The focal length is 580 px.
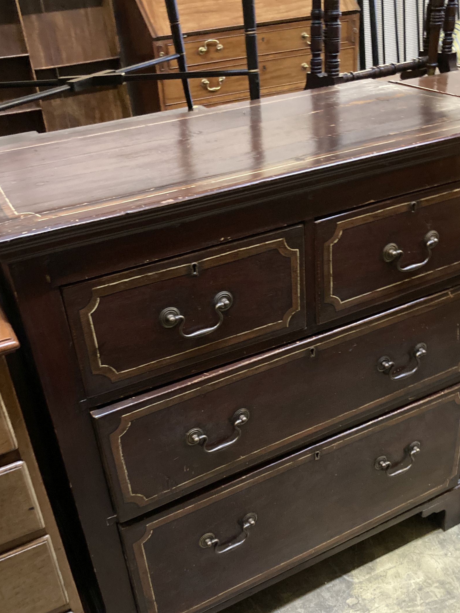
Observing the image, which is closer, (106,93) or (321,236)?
(321,236)

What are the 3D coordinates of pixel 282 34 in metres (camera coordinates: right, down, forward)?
(0.29, -1.51, 3.30)

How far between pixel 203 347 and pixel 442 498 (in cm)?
80

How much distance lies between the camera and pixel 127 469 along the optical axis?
0.89 meters

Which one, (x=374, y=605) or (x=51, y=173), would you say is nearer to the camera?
(x=51, y=173)

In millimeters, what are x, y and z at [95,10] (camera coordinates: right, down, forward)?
(-736, -1620, 3266)

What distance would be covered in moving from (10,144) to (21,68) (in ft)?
7.68

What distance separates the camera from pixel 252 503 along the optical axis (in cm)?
105

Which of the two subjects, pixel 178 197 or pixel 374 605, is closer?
pixel 178 197

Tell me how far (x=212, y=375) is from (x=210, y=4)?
9.26 ft

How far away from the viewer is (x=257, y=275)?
2.83ft

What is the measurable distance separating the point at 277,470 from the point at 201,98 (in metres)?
2.59

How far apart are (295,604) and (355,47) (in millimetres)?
3157

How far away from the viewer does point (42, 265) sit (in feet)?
2.35

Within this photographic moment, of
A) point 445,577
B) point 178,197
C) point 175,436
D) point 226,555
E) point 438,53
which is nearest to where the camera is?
point 178,197

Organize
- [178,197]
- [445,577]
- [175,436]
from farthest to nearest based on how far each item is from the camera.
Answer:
1. [445,577]
2. [175,436]
3. [178,197]

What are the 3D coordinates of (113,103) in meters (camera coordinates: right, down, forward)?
(-0.68, -1.18, 3.45)

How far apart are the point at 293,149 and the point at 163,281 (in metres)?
0.31

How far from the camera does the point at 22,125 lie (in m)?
3.39

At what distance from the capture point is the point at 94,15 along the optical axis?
3271mm

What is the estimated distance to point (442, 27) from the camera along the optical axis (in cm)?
157

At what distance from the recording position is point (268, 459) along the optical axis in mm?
1032

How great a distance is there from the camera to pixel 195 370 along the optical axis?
2.90 feet
